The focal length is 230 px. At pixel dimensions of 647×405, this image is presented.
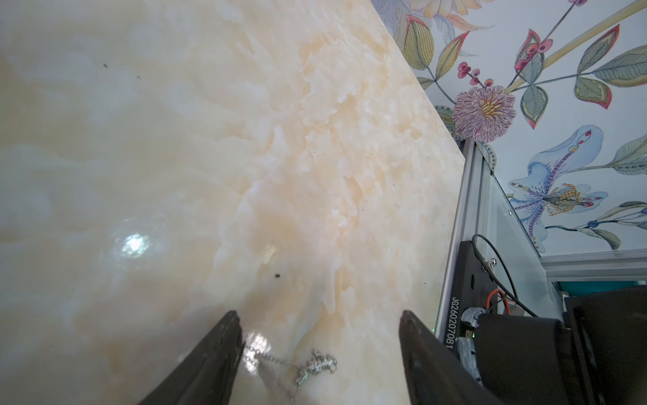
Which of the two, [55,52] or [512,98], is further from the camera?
[512,98]

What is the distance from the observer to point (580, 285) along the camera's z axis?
0.438 meters

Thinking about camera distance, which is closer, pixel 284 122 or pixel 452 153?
pixel 284 122

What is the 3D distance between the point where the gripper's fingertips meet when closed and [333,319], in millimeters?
39

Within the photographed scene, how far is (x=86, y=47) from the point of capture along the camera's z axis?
0.094 m

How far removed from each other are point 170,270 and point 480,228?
342 mm

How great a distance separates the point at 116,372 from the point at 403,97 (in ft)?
0.982

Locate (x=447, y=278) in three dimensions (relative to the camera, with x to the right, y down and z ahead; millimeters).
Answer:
(122, 73, 218)

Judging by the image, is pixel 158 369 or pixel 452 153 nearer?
pixel 158 369

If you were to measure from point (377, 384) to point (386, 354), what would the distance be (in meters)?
0.017

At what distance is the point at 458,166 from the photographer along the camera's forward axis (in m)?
0.311

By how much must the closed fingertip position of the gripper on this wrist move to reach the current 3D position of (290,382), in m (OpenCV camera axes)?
(-0.014, 0.032, 0.012)

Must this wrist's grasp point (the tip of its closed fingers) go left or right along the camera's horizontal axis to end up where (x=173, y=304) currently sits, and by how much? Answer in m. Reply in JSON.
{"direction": "left", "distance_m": 0.058}

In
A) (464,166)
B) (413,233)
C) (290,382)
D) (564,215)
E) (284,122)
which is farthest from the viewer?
(564,215)

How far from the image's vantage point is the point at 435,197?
24.7 centimetres

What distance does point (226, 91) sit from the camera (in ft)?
0.419

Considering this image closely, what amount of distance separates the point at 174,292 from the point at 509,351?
0.711ft

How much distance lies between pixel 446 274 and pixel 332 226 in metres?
0.144

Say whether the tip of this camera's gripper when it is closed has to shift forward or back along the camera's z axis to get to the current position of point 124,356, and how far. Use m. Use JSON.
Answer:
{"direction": "back", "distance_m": 0.018}

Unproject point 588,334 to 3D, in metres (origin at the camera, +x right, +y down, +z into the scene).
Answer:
(0.171, 0.082, 0.144)

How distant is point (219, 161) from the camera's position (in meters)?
0.115

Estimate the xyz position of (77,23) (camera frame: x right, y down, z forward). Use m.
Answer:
(-0.101, -0.067, 0.094)

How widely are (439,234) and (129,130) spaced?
25.2 cm

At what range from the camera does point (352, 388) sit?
0.126m

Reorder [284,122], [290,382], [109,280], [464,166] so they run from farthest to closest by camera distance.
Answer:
[464,166], [284,122], [290,382], [109,280]

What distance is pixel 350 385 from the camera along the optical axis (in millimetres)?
126

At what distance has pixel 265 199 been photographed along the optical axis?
125mm
